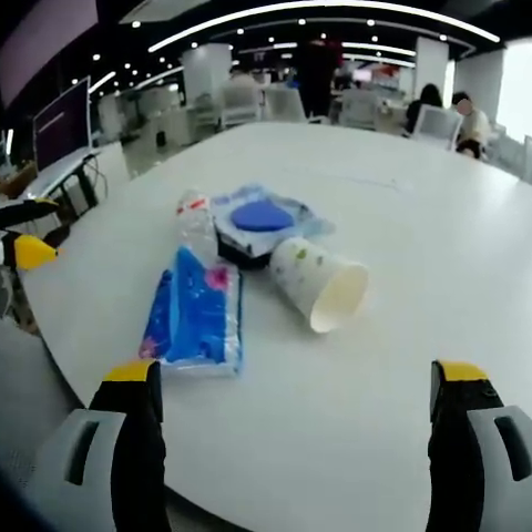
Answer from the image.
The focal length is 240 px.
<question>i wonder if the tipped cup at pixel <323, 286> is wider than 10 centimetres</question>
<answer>Nope.</answer>
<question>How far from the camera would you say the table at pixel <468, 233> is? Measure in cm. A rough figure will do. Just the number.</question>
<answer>33</answer>
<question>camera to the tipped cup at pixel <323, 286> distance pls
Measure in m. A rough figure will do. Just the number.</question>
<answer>0.18</answer>
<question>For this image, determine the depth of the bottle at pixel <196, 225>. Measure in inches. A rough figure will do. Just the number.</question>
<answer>11</answer>
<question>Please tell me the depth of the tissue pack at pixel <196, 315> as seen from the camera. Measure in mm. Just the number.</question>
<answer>216</answer>
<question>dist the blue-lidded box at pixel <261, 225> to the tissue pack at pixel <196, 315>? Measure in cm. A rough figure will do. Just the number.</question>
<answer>13</answer>
